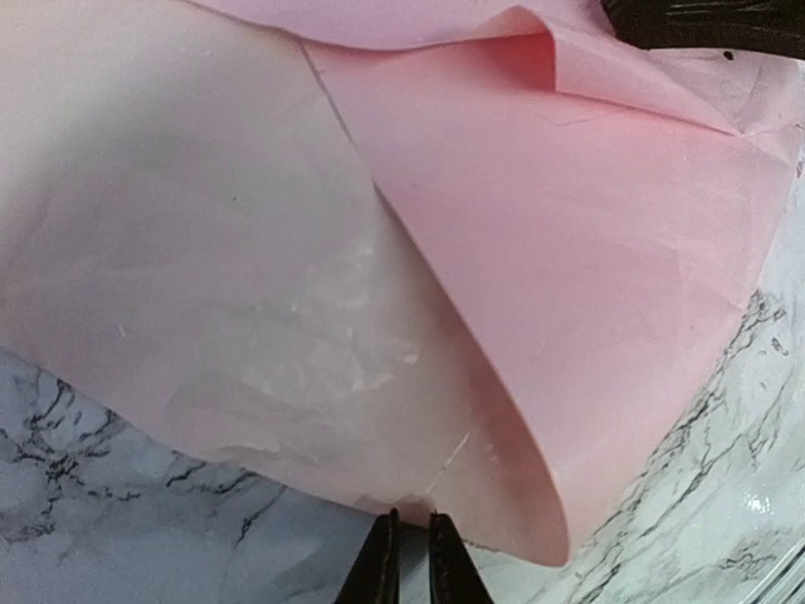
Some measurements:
Query: How far is the paper located at <379, 253> from my fingertips (m)? Round it. Tell me briefly.
Result: Close to 0.07 m.
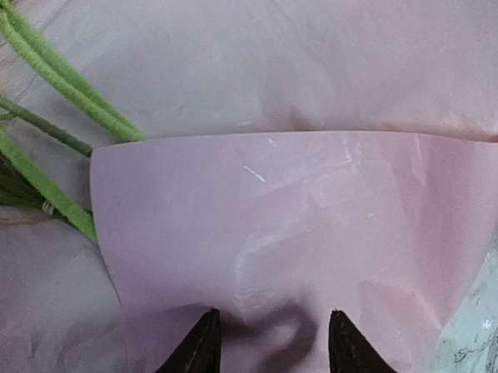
Query: How far is the paper located at <300, 215> from my fingertips (m)? Round it. Tell me briefly.
Result: Close to 0.04 m.
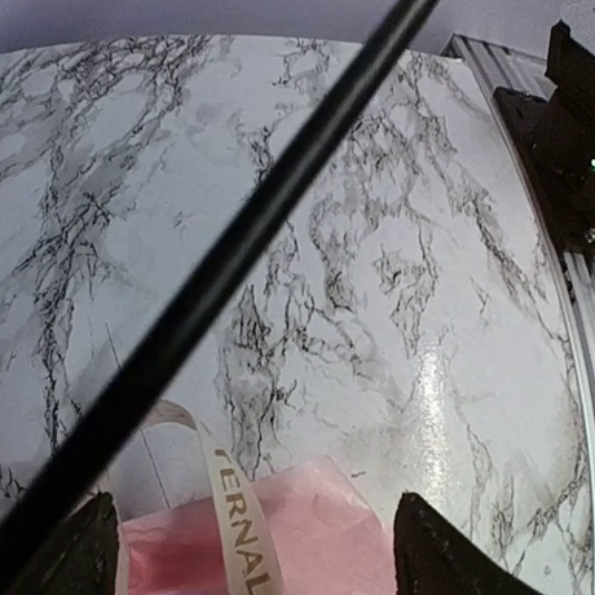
Query: How far is the ribbon located at <237, 543> from my fingertips (m)? Round it. Tell me briefly.
Result: Close to 0.04 m.
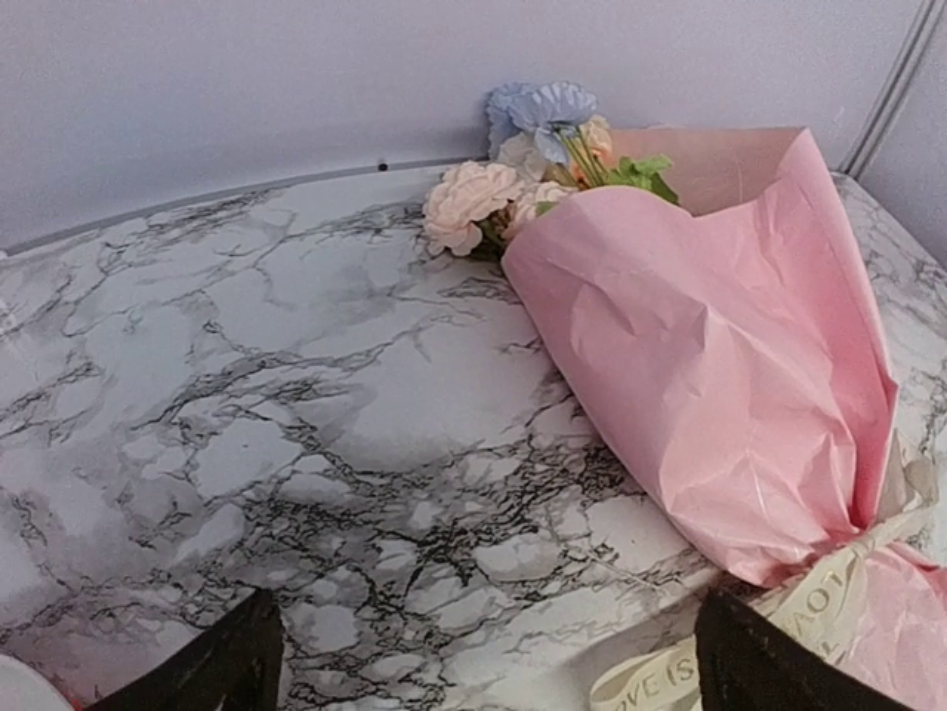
Query: How far is the long pink paper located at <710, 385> from my fingertips (m)? Round it. Tell me briefly.
Result: Close to 0.14 m.
